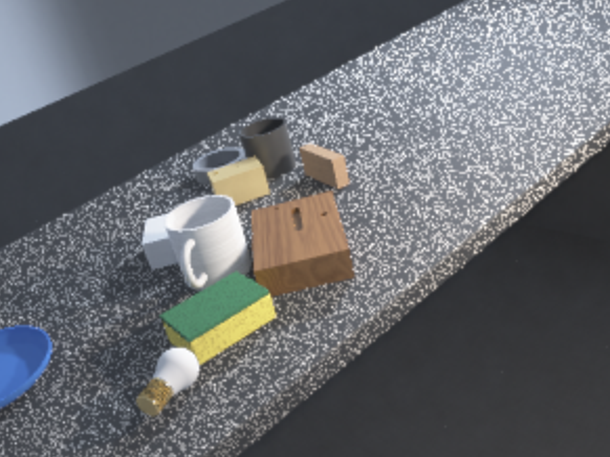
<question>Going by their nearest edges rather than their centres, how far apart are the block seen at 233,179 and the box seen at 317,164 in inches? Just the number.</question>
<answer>2.5</answer>
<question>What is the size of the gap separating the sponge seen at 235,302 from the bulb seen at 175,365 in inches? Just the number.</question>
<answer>0.3</answer>
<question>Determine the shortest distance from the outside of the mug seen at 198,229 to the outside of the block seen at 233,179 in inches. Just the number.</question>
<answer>5.3</answer>
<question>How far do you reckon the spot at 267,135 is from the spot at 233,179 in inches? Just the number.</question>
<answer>3.7</answer>
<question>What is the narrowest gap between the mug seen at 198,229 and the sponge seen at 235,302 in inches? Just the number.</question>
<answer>1.1</answer>
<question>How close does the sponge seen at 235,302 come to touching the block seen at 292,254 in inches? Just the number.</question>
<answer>0.4</answer>
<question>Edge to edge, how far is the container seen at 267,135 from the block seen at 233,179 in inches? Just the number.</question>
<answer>0.5</answer>
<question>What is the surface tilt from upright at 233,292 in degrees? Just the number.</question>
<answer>90</answer>
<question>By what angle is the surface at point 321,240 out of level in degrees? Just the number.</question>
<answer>0</answer>
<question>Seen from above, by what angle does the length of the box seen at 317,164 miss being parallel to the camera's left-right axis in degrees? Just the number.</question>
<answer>58</answer>
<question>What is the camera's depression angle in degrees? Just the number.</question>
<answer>28</answer>
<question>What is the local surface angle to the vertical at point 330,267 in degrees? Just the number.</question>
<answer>0</answer>
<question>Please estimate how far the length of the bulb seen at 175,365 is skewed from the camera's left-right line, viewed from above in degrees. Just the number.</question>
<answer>66</answer>
